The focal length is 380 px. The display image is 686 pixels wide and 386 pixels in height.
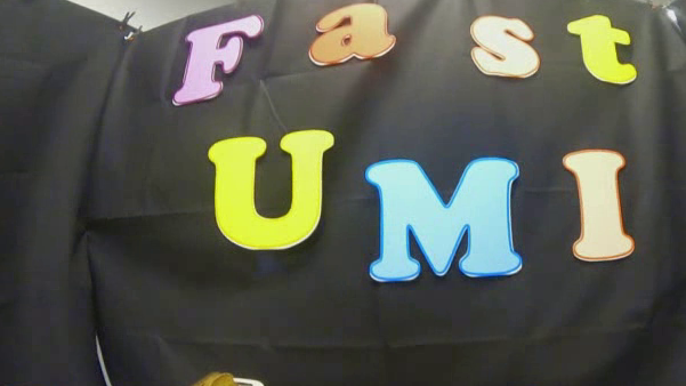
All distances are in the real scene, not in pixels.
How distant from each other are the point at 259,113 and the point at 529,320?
88.0 centimetres

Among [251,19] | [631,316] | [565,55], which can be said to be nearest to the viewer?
[631,316]

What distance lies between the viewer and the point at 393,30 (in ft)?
3.10

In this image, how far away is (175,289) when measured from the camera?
0.89 metres

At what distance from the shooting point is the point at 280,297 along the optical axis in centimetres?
83.4

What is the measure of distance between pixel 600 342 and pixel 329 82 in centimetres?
99.7

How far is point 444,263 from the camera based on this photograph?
77.0cm

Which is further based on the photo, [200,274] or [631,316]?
[200,274]

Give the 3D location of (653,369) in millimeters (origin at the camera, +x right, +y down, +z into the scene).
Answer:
(741, 465, 553)

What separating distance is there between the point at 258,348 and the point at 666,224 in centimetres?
109.1

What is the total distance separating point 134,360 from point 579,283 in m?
1.22

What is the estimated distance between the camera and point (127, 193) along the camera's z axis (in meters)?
0.94

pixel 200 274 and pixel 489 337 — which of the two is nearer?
pixel 489 337

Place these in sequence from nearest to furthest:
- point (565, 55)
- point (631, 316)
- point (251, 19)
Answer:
point (631, 316) < point (565, 55) < point (251, 19)

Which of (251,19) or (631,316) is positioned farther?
(251,19)

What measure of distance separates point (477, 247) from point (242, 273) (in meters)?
0.56

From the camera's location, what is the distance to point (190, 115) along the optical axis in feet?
3.20

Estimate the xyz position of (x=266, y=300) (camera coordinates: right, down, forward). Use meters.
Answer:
(-0.191, 0.283, 0.838)

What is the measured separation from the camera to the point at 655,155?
27.79 inches

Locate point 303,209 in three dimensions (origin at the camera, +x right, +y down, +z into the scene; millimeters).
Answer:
(-94, 42, 862)

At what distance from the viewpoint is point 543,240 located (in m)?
0.73

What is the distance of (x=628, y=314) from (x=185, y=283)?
112.0 cm

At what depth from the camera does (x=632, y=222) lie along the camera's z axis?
683 millimetres
